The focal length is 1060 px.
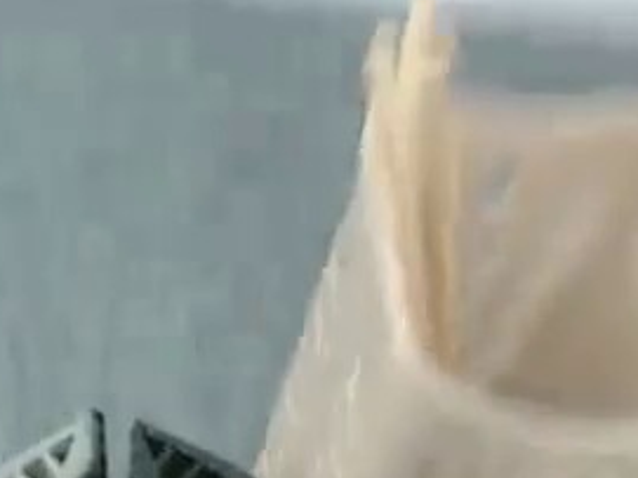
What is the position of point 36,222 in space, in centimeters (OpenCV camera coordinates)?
(-9.9, -0.6, 36.4)

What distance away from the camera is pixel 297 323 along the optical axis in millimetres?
365

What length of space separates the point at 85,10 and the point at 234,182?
0.10 metres

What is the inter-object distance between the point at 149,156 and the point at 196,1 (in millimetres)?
91

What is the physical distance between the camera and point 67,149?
1.271ft

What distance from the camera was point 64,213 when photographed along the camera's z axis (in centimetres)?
37.0

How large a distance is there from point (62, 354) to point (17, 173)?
7.7 cm

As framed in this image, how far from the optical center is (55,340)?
1.111 feet

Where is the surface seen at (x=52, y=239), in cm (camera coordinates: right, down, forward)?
(-9.2, 0.0, 36.2)

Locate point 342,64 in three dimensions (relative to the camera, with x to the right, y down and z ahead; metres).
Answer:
(0.010, -0.073, 0.447)

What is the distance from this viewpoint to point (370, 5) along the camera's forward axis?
1.554 ft

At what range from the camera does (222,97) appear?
420 millimetres

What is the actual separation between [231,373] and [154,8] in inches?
6.87

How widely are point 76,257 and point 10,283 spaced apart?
25 millimetres

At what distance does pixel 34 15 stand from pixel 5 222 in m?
0.11

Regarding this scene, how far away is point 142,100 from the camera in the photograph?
0.41m

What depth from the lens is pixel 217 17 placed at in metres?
0.45

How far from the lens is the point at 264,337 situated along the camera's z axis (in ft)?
1.17
